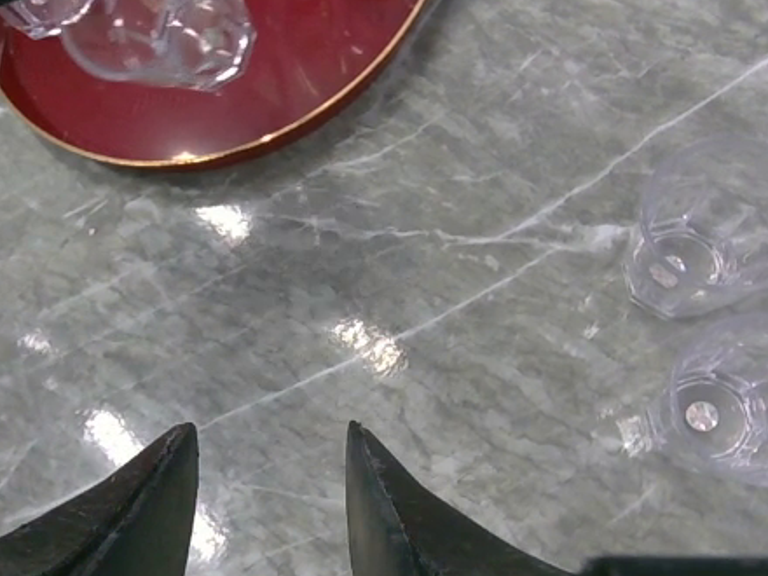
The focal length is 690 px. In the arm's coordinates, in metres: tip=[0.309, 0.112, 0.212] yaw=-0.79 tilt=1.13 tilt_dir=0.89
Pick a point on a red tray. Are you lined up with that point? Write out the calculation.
Red tray: pixel (327, 37)
Going straight down, the gripper lands at: (376, 490)
Offset right in the picture ≈ -0.020 m
Offset up in the picture ≈ 0.259 m
Picture right, in the arm's axes = (cos(yaw), sin(yaw)) = (cos(-0.79), sin(-0.79)) = (0.704, -0.710)
Picture up, in the arm's axes = (-sin(yaw), cos(yaw)) = (0.710, 0.704)
Move = offset right × picture right + offset up × picture up = -0.020 × (0.704, -0.710) + 0.259 × (0.710, 0.704) = (0.170, 0.197) m
New position = tip + move = (0.309, 0.112) + (0.170, 0.197) = (0.479, 0.309) m
Distance to move = √(0.170² + 0.197²) = 0.260 m
Lined up (within 0.02 m)? 0.260 ≥ 0.02, so no
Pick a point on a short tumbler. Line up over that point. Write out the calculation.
Short tumbler: pixel (730, 217)
Going straight down, the gripper lands at: (376, 490)
Offset right in the picture ≈ 0.175 m
Offset up in the picture ≈ 0.127 m
Picture right, in the arm's axes = (cos(yaw), sin(yaw)) = (cos(-0.79), sin(-0.79)) = (0.704, -0.710)
Picture up, in the arm's axes = (-sin(yaw), cos(yaw)) = (0.710, 0.704)
Move = offset right × picture right + offset up × picture up = 0.175 × (0.704, -0.710) + 0.127 × (0.710, 0.704) = (0.213, -0.035) m
New position = tip + move = (0.309, 0.112) + (0.213, -0.035) = (0.522, 0.077) m
Distance to move = √(0.213² + (-0.035)²) = 0.216 m
Lined up already (within 0.02 m)? 0.216 ≥ 0.02, so no
